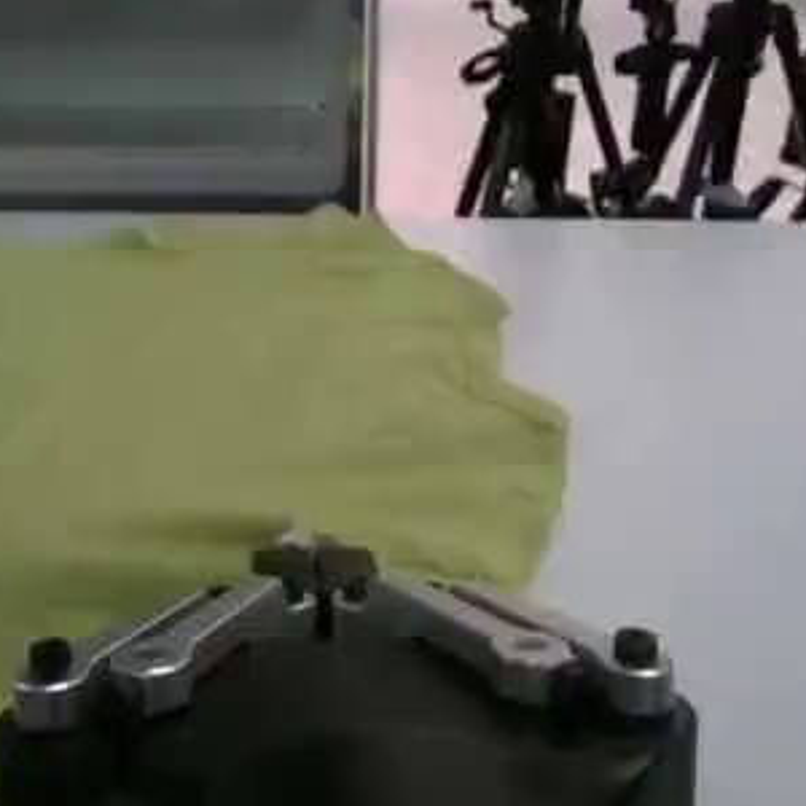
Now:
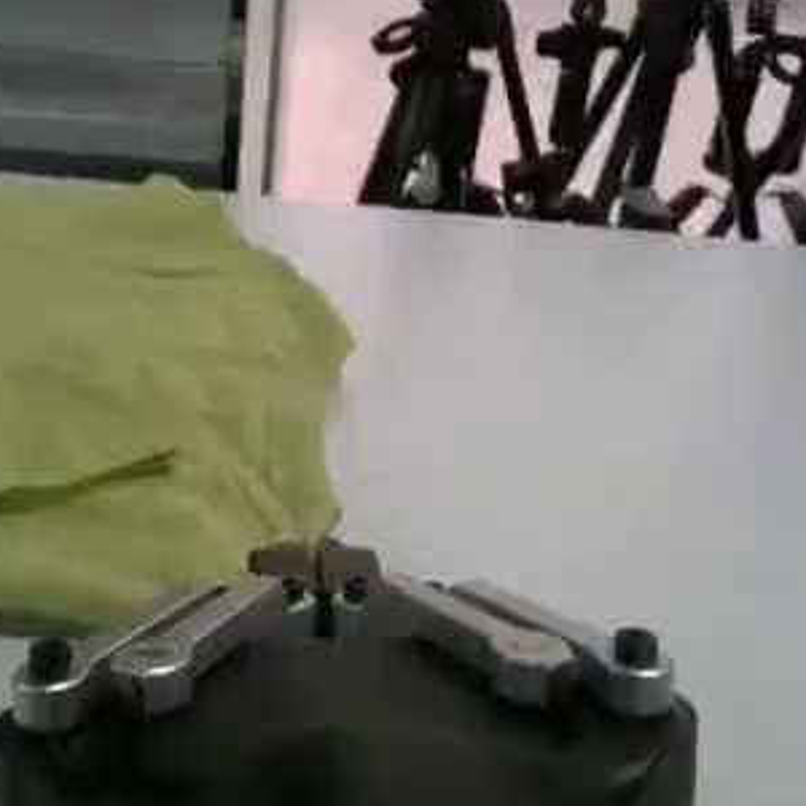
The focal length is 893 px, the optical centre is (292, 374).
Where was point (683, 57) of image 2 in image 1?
[753, 62]
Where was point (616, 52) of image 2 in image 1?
[689, 64]
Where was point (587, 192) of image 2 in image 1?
[670, 192]
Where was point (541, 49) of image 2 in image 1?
[619, 68]
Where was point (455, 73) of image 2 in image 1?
[541, 96]
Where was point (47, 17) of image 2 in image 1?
[168, 78]
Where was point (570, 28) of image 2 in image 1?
[644, 47]
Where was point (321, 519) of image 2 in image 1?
[514, 425]
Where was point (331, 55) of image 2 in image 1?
[423, 88]
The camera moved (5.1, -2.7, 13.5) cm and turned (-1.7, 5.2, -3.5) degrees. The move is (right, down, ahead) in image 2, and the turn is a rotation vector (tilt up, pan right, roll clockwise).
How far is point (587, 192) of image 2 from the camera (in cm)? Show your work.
In image 1: (670, 192)
Lens distortion: small
With the camera's turn undone = (670, 192) rotated by (1.7, -5.2, 3.5) degrees = (590, 191)
Shift in x = 590 - 587 = 3 px, too small to triangulate
Depth: about 112.2 cm
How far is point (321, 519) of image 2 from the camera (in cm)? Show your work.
In image 1: (514, 425)
Lens distortion: small
With the camera's turn undone = (514, 425) rotated by (1.7, -5.2, 3.5) degrees = (427, 409)
Shift in y = 409 - 519 = -110 px
Pixels from centre = 409 - 374 = 35 px
Depth = (focal length * move down - pixels from centre * move ahead) / shift = (893 * (-2.7) - 35 * 13.5) / (-110) = (-2411.1 - 472.5) / (-110) = -2883.6 / (-110) = 26.2 cm
